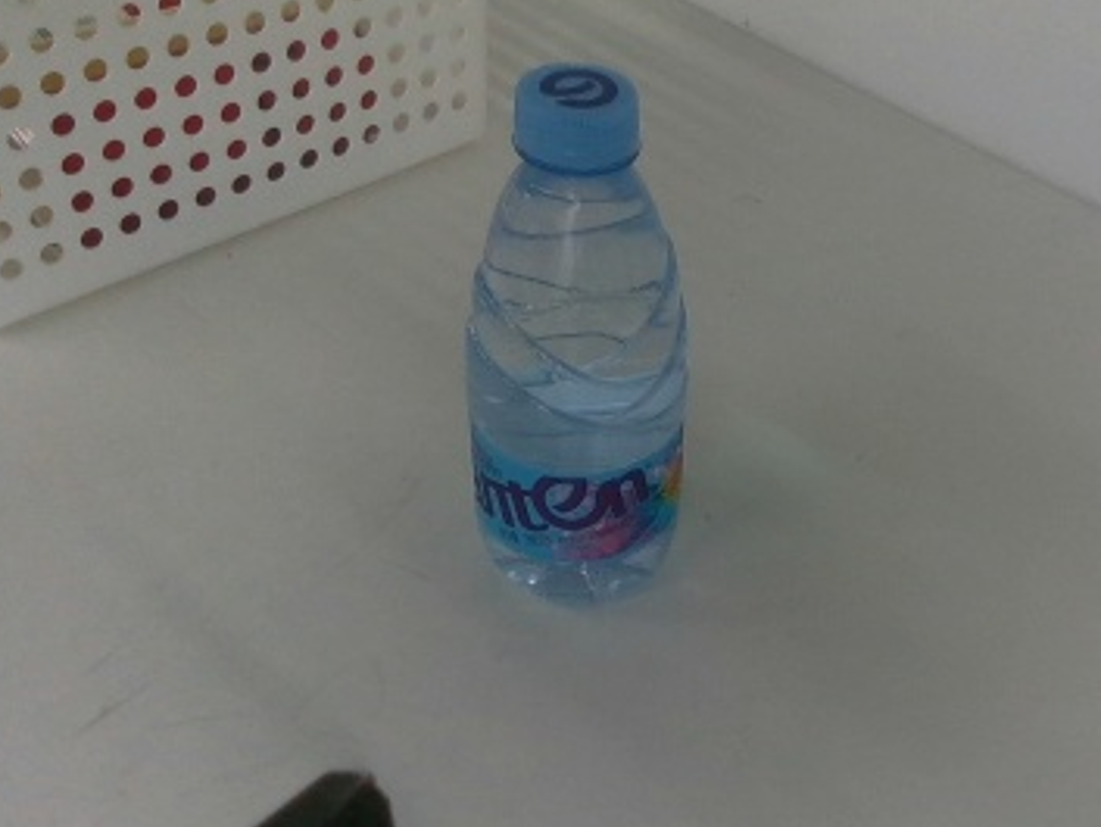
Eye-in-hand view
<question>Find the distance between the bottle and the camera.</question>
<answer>37.5 centimeters</answer>
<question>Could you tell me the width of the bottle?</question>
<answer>6.0 centimeters</answer>
